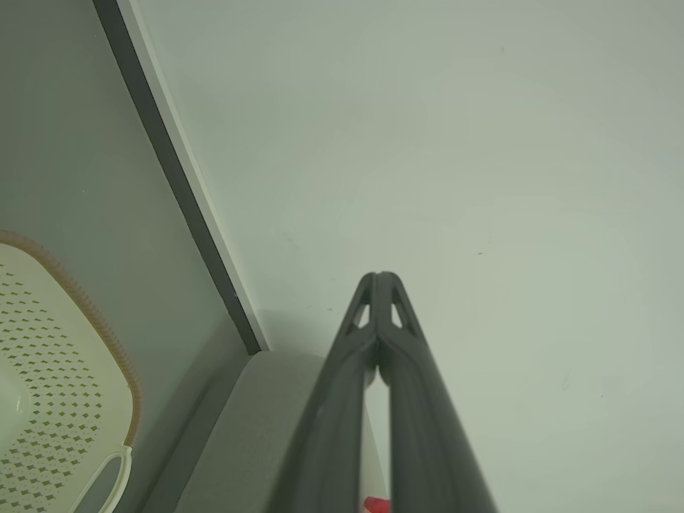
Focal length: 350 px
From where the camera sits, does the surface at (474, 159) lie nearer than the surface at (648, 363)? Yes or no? yes
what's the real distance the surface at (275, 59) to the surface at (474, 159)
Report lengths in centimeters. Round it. 33 cm
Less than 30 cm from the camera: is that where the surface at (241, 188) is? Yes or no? no
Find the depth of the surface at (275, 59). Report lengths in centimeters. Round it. 54 cm
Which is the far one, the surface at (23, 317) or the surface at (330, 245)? the surface at (330, 245)
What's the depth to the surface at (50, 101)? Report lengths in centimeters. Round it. 50 cm
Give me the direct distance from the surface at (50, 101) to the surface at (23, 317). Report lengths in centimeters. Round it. 32 cm
